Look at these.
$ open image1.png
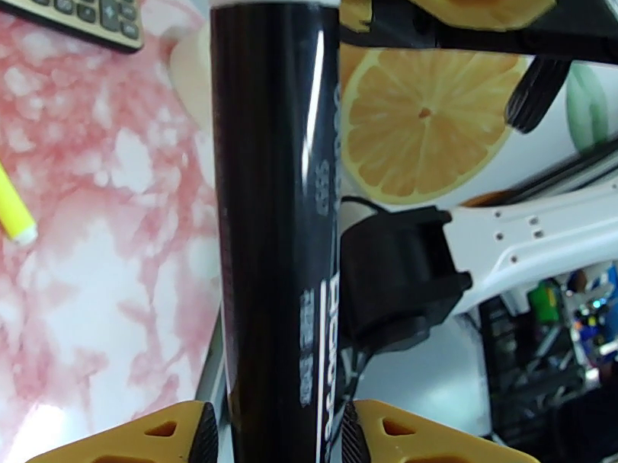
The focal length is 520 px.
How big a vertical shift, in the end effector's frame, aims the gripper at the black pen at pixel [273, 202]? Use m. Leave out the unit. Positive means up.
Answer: +0.052
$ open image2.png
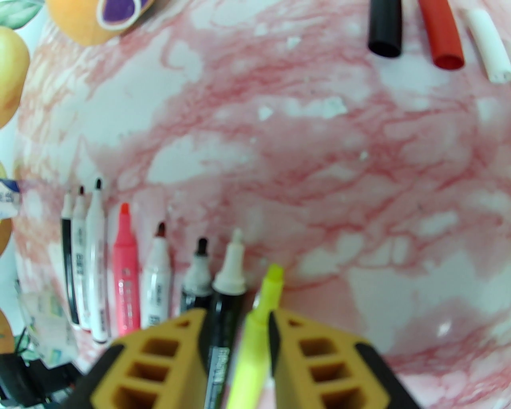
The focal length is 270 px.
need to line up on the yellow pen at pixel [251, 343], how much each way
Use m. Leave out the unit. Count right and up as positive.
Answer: +0.003, -0.023
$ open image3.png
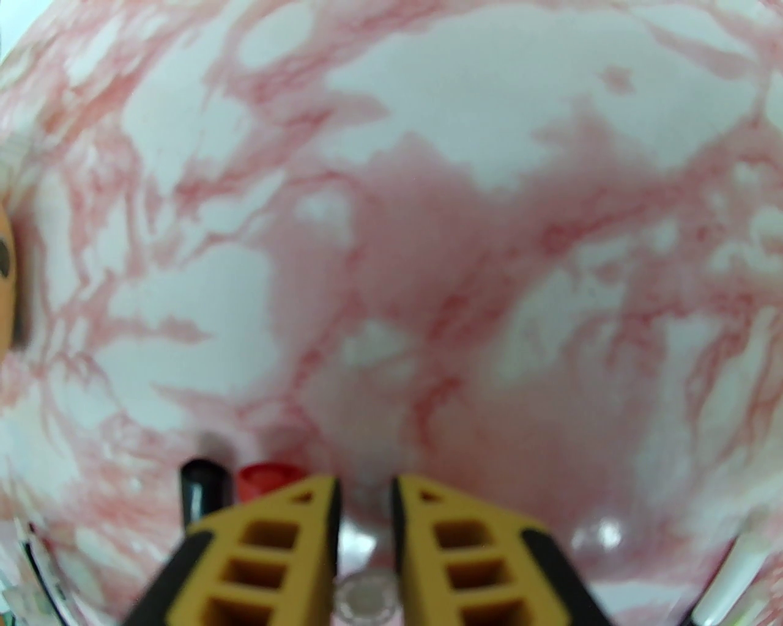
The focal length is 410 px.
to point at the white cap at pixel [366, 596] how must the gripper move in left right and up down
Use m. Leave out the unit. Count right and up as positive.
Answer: -0.003, -0.023
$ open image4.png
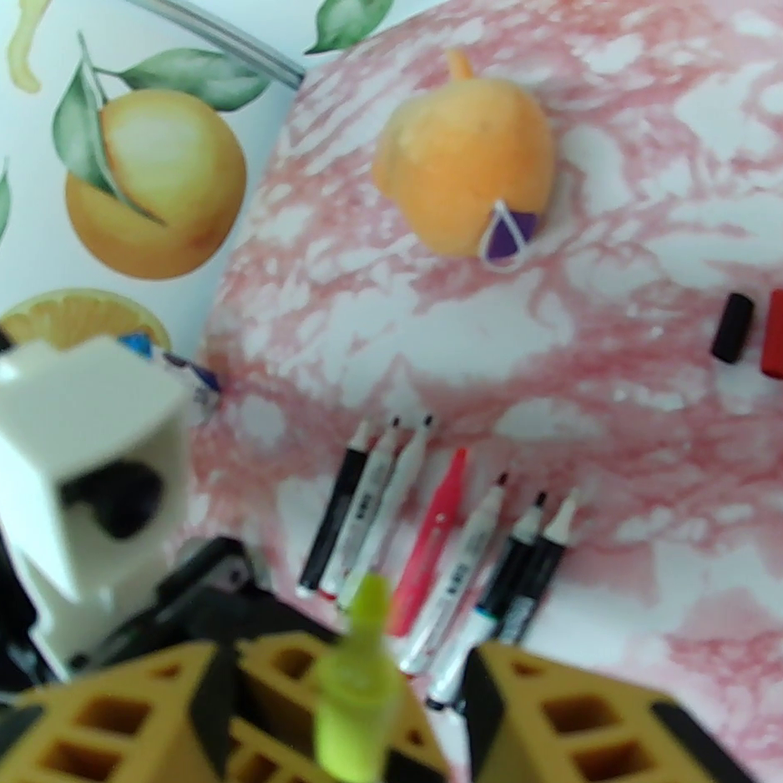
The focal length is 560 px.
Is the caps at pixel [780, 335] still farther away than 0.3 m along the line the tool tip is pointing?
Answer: No.
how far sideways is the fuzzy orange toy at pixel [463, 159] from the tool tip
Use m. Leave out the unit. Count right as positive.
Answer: +0.058
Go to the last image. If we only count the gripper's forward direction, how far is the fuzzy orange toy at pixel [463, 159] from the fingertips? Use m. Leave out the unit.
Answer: 0.234
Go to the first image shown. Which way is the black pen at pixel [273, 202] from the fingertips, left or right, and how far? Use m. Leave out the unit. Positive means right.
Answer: +0.004
